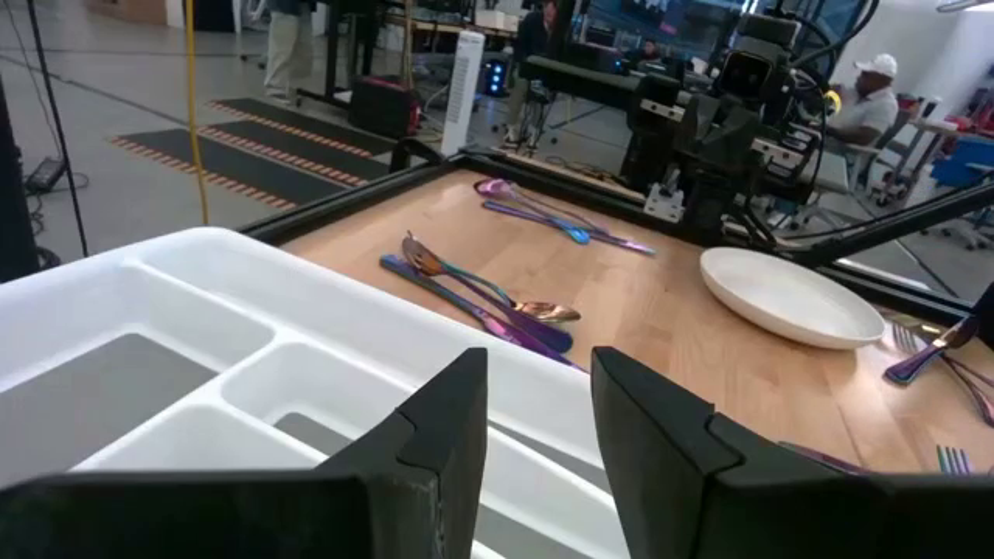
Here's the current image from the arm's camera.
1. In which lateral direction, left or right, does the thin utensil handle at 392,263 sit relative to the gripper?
Looks like left.
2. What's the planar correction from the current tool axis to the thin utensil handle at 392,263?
It's 109 mm left and 81 mm down in the gripper's frame.
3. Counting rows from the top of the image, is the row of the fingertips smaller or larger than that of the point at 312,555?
The row number is smaller for the fingertips.
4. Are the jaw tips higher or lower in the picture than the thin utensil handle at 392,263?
The jaw tips are lower in the picture.
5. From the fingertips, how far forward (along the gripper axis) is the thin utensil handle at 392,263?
It's 334 mm.
